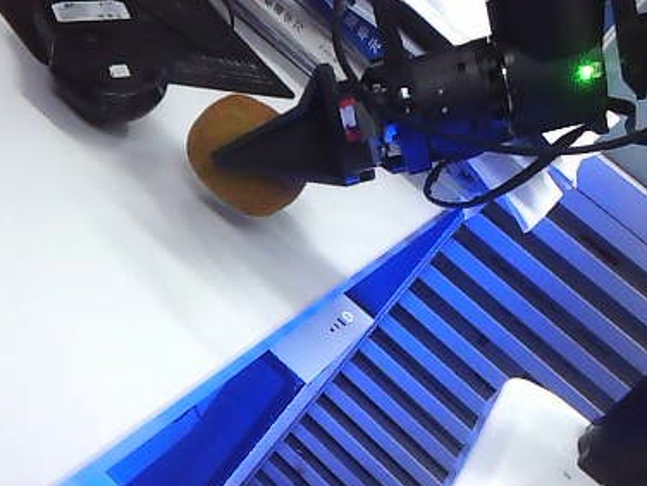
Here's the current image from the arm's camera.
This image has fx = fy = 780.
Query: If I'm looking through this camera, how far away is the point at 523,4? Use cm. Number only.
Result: 36.5
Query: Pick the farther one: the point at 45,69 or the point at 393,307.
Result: point at 393,307
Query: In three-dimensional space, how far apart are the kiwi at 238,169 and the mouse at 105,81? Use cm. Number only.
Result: 9.4
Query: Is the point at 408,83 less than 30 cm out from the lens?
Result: no
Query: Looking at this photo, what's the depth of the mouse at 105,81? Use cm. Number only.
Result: 43.7
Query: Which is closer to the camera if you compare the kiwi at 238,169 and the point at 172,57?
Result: kiwi at 238,169
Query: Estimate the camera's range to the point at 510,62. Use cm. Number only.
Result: 37.6
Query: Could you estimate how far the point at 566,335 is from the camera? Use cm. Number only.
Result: 101.6
